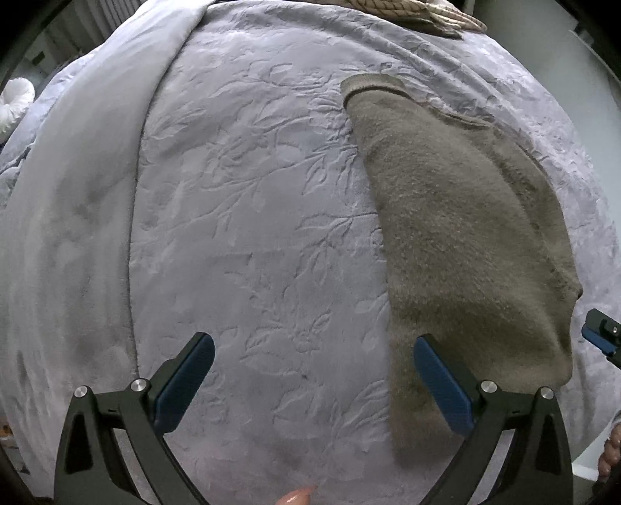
The spot at pixel (x=401, y=315) lies at roughly 6 inches from the camera.
Comparing how far the spot at pixel (x=410, y=198) and the spot at pixel (x=213, y=260) are from the camera, the farther is the spot at pixel (x=213, y=260).
The distance from the camera to the spot at pixel (x=235, y=424) is 5 inches.
The spot at pixel (x=213, y=260) and the spot at pixel (x=410, y=198) sit about 6 inches from each other.
The spot at pixel (x=431, y=132) sits 6 inches from the camera.
Looking through the camera, the spot at pixel (x=152, y=302) is about 6 inches away.
From where the picture was taken, the spot at pixel (x=156, y=356) is about 6 inches away.
